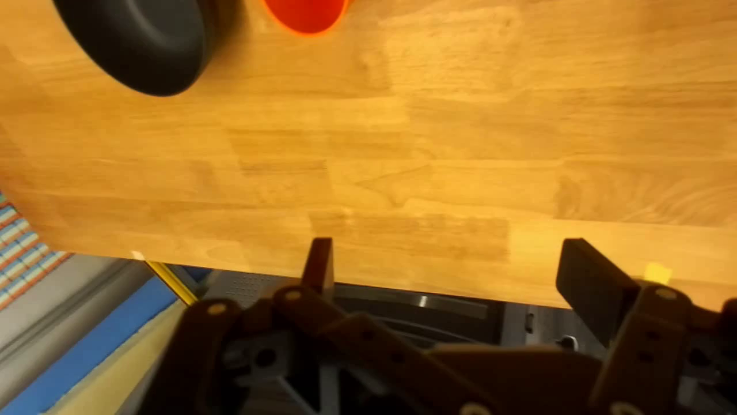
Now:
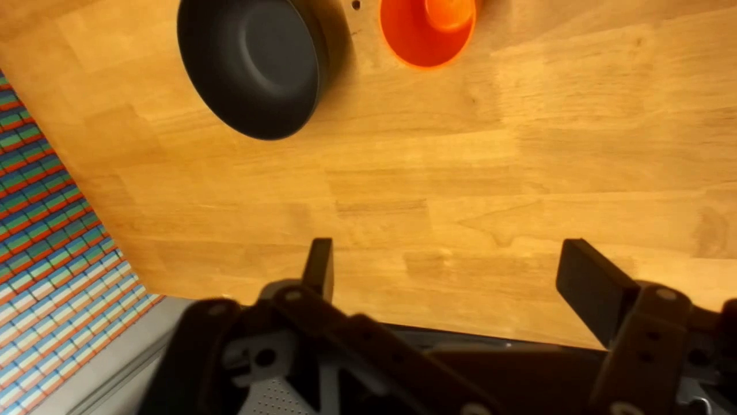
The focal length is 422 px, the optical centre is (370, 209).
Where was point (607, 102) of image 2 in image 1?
[483, 76]
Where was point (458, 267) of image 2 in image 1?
[358, 225]
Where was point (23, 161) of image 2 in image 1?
out of view
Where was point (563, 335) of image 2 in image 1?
[453, 286]
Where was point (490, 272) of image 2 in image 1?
[387, 231]
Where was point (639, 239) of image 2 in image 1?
[511, 202]
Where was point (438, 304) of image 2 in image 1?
[342, 259]
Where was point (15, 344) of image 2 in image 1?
out of view
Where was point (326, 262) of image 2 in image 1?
on the gripper
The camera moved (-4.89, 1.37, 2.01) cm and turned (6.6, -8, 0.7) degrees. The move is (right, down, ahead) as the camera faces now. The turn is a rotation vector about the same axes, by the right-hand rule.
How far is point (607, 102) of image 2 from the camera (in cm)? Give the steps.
In image 1: (483, 76)
Lens distortion: small
Corrected for the turn = (483, 76) rotated by (-6.6, 8, -0.7) degrees = (543, 121)
Disparity in x = 543 - 607 = -64 px
Pixels from centre = 543 - 370 = 173 px
Depth = (focal length × move right - pixels from centre × move ahead) / disparity = (422 × (-4.89) - 173 × 2.01) / (-64) = (-2063.58 - 347.73) / (-64) = -2411.31 / (-64) = 37.7 cm
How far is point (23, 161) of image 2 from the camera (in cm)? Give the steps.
In image 1: out of view, so can't triangulate
Estimated depth ≈ 99.7 cm
